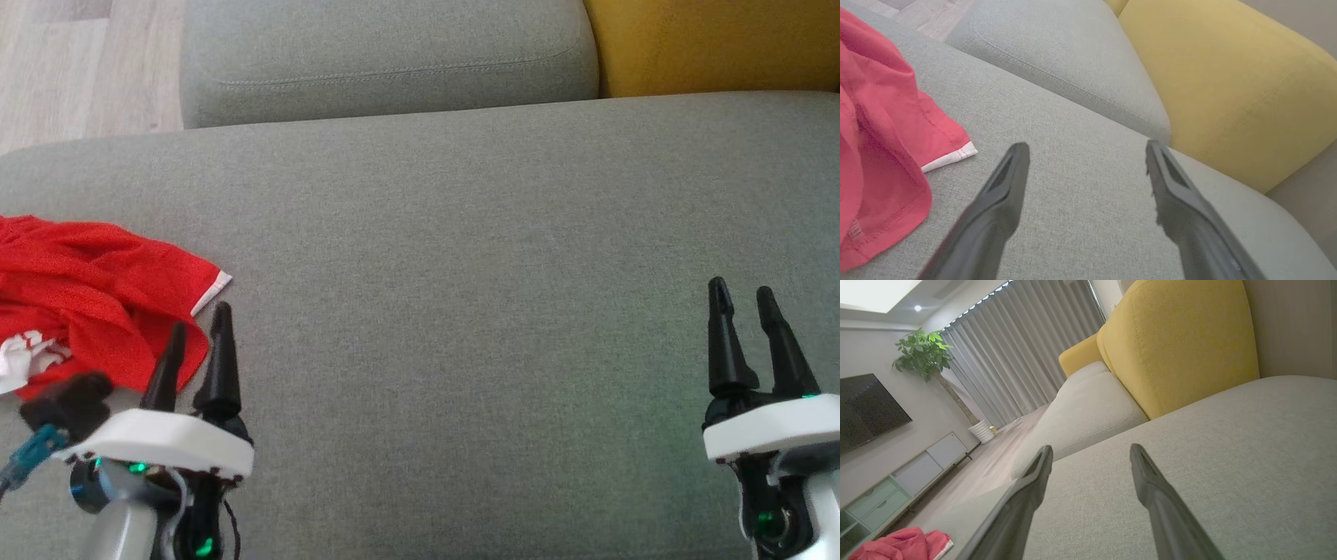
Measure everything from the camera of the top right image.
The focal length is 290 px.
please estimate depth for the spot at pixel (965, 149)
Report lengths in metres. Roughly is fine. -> 0.26 metres
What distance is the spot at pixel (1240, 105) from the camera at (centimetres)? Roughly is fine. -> 67 centimetres
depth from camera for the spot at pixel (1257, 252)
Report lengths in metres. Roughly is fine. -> 0.42 metres
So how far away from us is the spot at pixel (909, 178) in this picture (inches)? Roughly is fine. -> 8 inches
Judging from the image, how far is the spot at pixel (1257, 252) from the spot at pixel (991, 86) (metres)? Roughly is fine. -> 0.44 metres
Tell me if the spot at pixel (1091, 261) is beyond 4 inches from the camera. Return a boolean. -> True
